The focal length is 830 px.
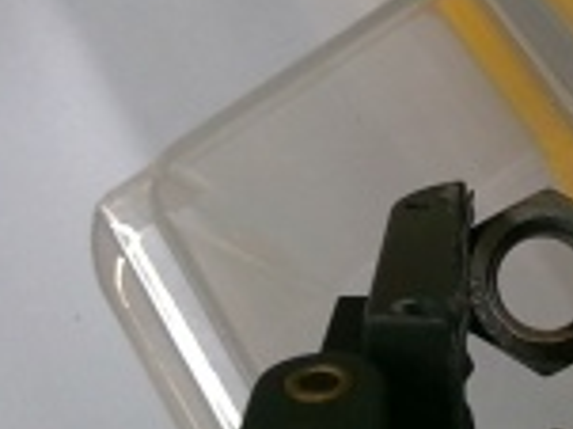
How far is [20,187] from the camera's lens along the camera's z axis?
350 millimetres

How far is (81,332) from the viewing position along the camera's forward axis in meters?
0.324

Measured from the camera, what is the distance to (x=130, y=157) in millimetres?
340

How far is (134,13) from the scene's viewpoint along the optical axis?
36.0 cm

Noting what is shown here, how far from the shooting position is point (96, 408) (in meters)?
0.314

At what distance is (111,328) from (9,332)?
0.131 ft

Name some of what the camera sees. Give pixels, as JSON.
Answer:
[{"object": "silver hexagonal steel nut", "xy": [544, 282]}]

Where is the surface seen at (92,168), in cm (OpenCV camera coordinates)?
(-7.2, -1.8, 34.3)

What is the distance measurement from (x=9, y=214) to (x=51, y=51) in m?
0.070

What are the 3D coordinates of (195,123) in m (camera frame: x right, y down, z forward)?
(-0.033, -0.036, 0.336)

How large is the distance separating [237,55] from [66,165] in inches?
3.11

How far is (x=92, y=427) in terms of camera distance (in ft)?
1.024

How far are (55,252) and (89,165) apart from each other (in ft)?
0.117

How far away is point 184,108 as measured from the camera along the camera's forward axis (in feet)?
1.115

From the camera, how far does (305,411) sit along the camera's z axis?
67mm
